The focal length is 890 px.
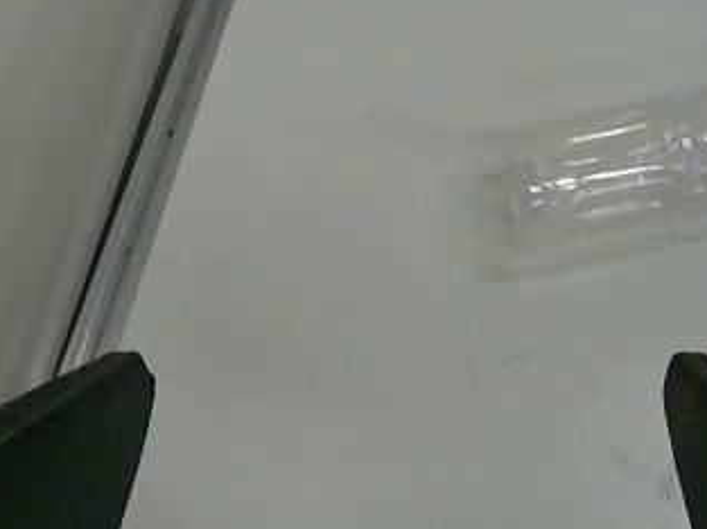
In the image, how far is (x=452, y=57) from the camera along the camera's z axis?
20.13 inches

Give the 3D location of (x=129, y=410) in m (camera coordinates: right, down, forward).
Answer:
(-0.035, 0.023, 0.143)

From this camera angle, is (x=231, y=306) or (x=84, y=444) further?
(x=231, y=306)

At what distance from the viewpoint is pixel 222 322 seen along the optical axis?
0.469 meters

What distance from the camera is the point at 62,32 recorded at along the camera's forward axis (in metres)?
0.511

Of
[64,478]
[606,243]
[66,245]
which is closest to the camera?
[64,478]

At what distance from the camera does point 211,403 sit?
1.484ft

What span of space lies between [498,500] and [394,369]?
82mm

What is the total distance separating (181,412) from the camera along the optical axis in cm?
45.4

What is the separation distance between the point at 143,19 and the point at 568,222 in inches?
12.56

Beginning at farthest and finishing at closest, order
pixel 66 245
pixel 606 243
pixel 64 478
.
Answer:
1. pixel 66 245
2. pixel 606 243
3. pixel 64 478

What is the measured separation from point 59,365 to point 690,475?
1.426 ft

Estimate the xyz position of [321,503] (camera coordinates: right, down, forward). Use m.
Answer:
(-0.014, 0.113, 0.421)

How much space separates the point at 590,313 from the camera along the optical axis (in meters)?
0.432

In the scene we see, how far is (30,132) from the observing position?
494mm

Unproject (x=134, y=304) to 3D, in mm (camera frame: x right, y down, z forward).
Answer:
(-115, 21, 485)

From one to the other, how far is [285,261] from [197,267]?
4.8 centimetres

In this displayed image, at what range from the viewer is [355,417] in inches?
17.10

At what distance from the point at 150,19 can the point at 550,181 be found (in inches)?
11.93

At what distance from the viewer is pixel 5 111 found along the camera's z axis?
1.541 ft

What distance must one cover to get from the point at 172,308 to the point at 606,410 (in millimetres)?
230

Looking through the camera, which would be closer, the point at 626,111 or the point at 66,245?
the point at 626,111

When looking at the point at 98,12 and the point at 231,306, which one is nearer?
the point at 231,306
